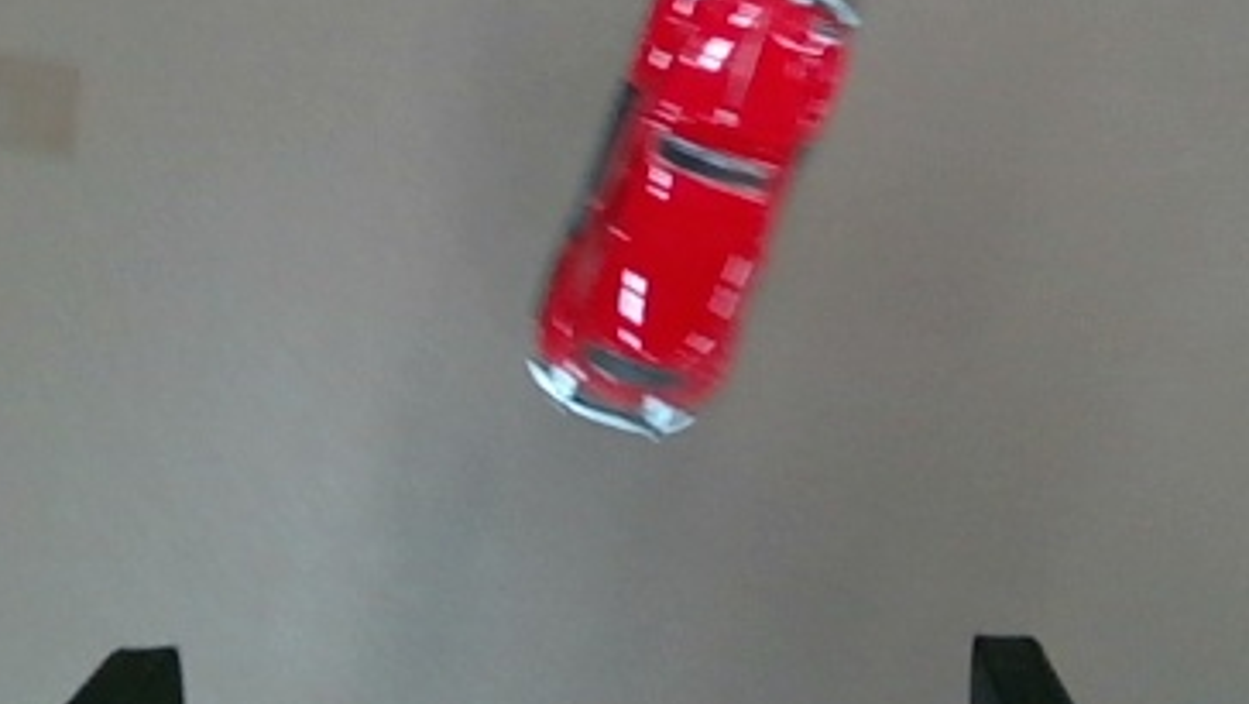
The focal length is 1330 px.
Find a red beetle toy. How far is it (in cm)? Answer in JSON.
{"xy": [701, 194], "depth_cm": 28.8}
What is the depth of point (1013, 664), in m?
0.14
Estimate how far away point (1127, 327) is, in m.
0.33
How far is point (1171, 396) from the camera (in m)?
0.33
